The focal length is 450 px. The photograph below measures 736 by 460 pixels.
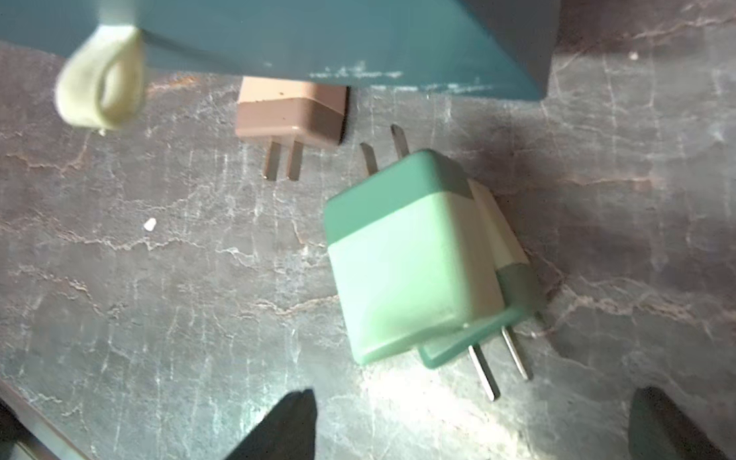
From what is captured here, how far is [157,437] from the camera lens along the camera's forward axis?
25.4cm

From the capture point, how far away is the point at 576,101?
0.145 m

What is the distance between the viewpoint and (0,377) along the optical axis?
34.1cm

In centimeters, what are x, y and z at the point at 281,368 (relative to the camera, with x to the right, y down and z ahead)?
(-3.4, 5.3, 21.4)

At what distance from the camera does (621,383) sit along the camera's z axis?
13.4cm

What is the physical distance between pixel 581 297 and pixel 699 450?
0.247 feet

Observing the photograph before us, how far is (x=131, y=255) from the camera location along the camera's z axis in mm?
282

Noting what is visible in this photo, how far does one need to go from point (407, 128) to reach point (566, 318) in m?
0.094

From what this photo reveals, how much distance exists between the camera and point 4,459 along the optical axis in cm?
32.0

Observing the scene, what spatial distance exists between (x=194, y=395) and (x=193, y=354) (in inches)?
0.66

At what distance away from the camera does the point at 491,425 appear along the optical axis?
15.8 centimetres

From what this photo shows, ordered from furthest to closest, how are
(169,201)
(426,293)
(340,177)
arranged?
(169,201), (340,177), (426,293)

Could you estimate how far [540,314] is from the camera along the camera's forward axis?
5.90 inches

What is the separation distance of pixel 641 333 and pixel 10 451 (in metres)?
0.348

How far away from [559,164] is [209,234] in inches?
6.98

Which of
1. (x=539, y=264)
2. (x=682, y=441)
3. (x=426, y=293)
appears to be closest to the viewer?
(x=682, y=441)

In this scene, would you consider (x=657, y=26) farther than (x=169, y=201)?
No

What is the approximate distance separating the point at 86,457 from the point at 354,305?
0.222 metres

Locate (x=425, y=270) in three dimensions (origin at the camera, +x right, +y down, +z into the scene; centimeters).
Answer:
(1.6, 0.9, 11.8)

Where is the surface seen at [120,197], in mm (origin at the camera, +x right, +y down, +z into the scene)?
(-138, -20, 295)

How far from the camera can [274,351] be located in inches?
8.55

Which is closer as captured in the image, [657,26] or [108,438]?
[657,26]

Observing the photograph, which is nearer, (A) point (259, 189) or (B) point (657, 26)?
(B) point (657, 26)
